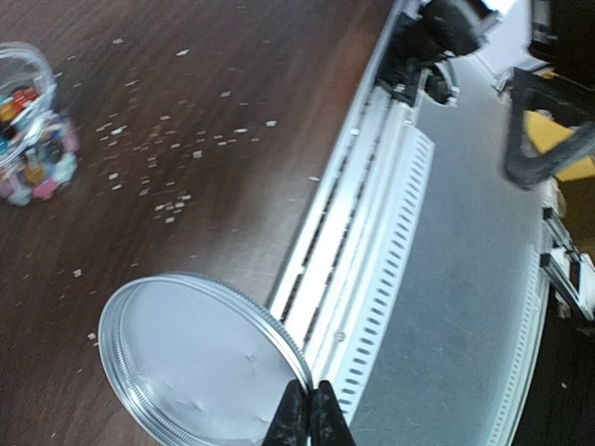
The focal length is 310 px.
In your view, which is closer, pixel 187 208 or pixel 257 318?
pixel 257 318

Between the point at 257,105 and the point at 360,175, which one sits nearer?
the point at 257,105

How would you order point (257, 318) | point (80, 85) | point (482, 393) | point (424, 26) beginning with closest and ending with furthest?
1. point (257, 318)
2. point (80, 85)
3. point (424, 26)
4. point (482, 393)

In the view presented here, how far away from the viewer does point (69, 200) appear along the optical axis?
0.660 feet

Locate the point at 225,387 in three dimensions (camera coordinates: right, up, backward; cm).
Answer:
(-3.0, -5.8, -10.5)

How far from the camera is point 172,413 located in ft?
0.361

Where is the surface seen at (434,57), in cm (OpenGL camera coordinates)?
(17.9, 24.2, -36.2)

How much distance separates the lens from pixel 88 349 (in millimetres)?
194

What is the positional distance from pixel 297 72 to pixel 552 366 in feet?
2.713

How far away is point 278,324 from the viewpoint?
0.294ft

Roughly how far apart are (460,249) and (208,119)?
34.8cm

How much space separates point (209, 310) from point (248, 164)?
198 mm

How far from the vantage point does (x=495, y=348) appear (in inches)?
16.26

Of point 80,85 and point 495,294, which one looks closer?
point 80,85

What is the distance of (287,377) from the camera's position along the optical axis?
9.4 cm

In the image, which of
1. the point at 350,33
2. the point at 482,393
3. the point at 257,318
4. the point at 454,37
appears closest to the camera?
the point at 257,318

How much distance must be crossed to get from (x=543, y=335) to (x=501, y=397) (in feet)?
0.737

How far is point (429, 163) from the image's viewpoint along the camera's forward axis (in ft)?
1.258

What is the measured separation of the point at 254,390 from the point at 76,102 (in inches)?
10.68

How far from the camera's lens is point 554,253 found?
1.850ft

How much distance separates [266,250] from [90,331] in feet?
0.542

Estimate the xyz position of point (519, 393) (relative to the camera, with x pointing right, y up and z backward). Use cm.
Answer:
(41.3, -31.1, -45.3)

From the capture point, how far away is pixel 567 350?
610 mm
